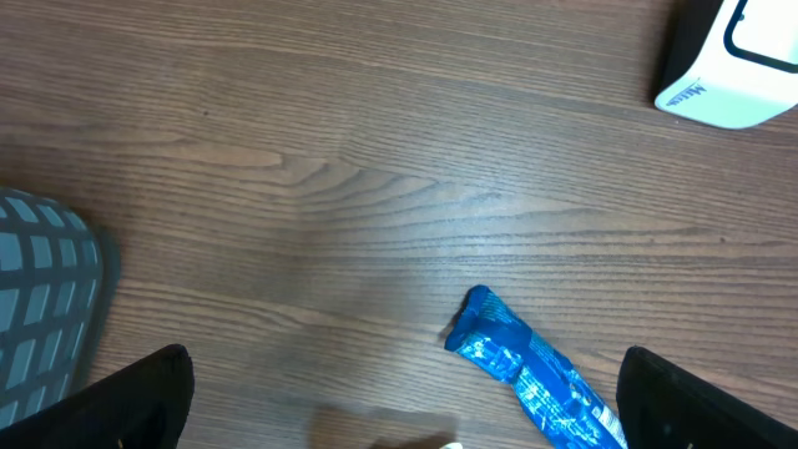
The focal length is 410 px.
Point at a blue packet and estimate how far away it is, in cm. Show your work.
Position in the image: (491, 337)
Edges: (520, 400), (562, 354)
Apparent span = √((562 − 520)² + (400 − 354)²) = 62 px
Actual span ≈ 4.9 cm
Depth = focal length × actual span / apparent span = 410 × 4.9 / 62 = 32.4 cm
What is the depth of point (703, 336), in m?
0.35
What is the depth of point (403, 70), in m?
0.35
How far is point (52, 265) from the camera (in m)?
0.24
